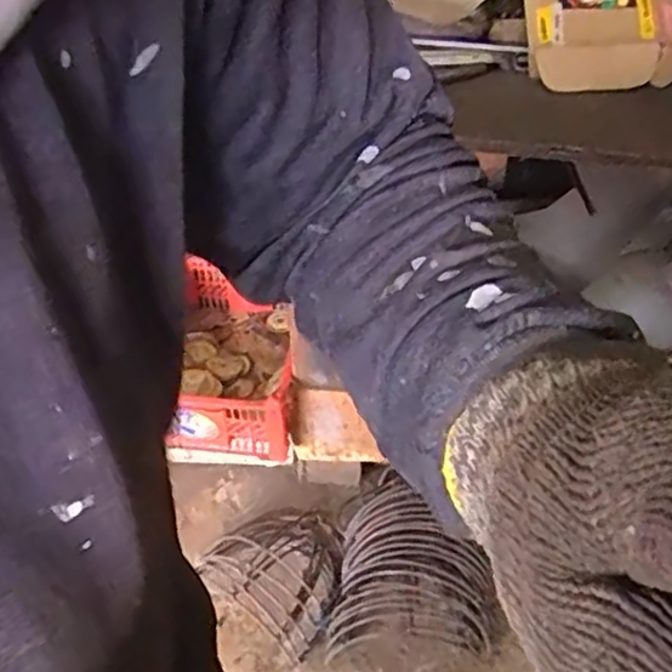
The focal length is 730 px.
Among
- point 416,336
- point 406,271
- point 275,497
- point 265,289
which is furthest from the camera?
point 275,497

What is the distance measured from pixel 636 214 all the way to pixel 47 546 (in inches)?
53.38

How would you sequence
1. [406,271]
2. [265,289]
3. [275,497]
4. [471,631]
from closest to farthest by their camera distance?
[406,271] < [265,289] < [471,631] < [275,497]

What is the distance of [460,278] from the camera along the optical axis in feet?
0.832

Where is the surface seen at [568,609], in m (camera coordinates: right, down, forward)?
(0.044, 0.052, 0.139)

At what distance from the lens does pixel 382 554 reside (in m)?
1.229

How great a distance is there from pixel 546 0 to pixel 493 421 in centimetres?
116.8

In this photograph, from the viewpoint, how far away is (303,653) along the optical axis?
1219mm

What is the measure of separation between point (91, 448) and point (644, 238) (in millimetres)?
1334

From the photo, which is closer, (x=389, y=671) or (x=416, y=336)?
(x=416, y=336)

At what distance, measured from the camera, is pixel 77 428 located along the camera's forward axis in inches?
8.24

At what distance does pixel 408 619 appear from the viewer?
1177 millimetres

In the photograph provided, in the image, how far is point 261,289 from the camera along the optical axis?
13.71 inches

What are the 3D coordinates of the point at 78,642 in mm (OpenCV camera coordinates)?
(-76, 91, 223)

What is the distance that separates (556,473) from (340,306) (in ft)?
0.516

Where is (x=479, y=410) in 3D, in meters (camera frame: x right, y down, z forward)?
(0.041, 0.021, 0.209)

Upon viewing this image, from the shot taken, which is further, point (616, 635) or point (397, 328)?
point (397, 328)

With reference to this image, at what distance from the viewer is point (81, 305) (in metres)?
0.206

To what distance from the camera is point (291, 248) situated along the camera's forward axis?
1.057ft

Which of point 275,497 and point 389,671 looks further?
point 275,497

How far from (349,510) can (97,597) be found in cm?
122.1

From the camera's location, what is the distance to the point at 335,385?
1.335 m

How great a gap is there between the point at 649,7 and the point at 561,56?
0.482 feet
